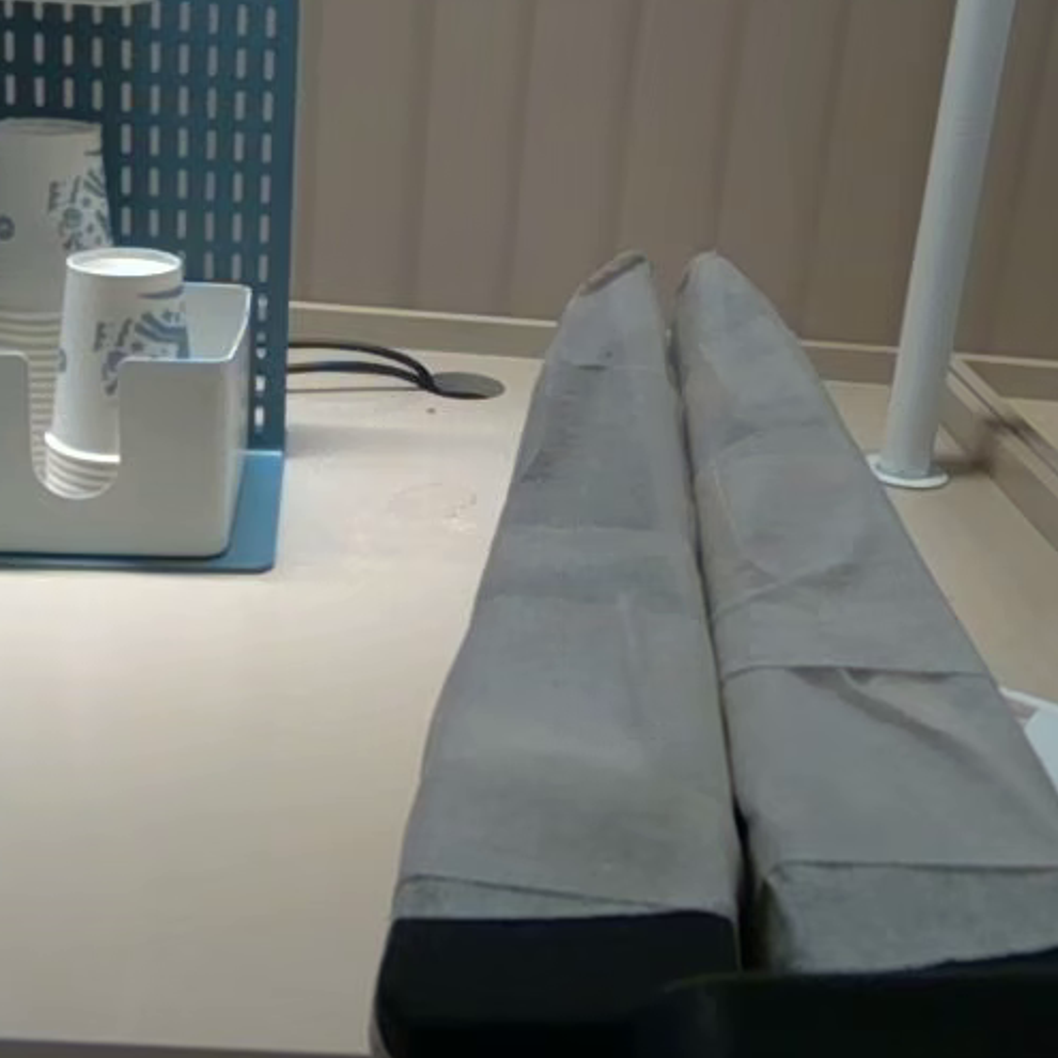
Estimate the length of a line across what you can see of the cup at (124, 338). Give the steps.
Physical size ~ 9.7 cm
Edge pixels: (113, 454), (133, 248)
Size in the image = sqrt((133 - 113)**2 + (454 - 248)**2) = 207 px
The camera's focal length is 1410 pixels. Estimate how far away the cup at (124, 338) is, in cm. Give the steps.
Distance from the camera = focal length * physical size / size in the image = 1410 * 9.7 / 207 = 66.1 cm
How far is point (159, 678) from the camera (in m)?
0.57
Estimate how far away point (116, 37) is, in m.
0.72
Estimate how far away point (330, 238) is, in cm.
103.1
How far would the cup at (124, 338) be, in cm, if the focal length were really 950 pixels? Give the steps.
Distance from the camera = focal length * physical size / size in the image = 950 * 9.7 / 207 = 44.5 cm
